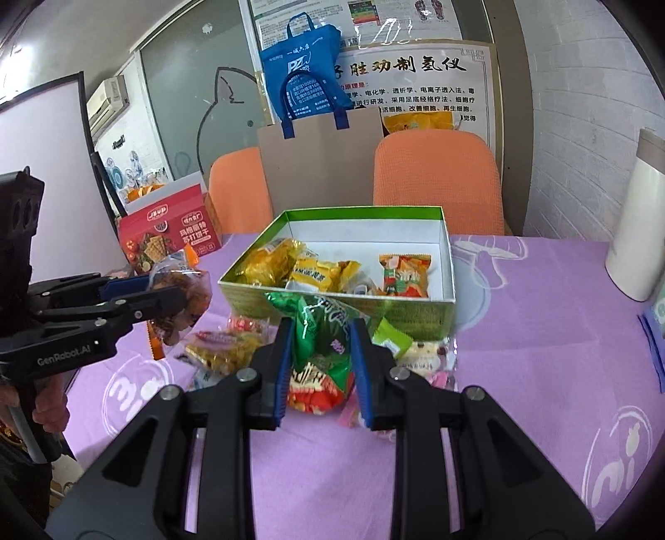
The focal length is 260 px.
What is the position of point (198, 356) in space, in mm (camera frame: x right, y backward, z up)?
(-124, -225, -97)

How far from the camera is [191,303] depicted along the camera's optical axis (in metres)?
0.16

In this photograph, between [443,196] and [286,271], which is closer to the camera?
[286,271]

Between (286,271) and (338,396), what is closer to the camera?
(338,396)

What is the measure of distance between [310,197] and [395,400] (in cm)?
82.3

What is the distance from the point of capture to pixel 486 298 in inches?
10.93

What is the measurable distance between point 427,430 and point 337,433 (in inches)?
7.09

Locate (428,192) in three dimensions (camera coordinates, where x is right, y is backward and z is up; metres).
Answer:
(0.281, -0.612, 0.181)

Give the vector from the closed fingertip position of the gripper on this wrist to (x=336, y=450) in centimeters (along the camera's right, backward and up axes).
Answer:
(1.3, -4.9, -12.9)

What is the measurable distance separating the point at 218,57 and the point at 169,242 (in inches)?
40.70

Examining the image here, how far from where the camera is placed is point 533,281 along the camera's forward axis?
0.27 metres

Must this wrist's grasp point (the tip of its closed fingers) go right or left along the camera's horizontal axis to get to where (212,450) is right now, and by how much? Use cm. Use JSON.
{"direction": "left", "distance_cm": 2.8}

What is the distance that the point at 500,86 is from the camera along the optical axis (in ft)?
1.91

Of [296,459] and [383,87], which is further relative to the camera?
[383,87]

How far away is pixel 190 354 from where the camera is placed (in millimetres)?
230

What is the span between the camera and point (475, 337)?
0.782 ft

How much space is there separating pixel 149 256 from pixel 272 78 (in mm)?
741

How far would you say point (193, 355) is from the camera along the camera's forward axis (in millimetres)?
228

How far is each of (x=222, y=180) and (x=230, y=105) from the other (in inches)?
17.04

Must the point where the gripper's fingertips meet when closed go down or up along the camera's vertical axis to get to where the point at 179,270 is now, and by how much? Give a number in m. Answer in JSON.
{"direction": "up", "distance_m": 0.030}

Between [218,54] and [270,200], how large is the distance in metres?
0.84

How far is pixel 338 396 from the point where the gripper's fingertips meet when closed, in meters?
0.09

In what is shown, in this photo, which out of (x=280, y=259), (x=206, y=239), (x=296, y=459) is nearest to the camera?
(x=296, y=459)

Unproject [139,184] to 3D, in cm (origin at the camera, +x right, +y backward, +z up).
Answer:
(-143.4, -158.7, 60.9)

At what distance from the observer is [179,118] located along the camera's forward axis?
114.3cm

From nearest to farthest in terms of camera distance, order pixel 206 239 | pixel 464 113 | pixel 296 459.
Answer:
pixel 296 459
pixel 206 239
pixel 464 113

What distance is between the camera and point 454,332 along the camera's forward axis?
253mm
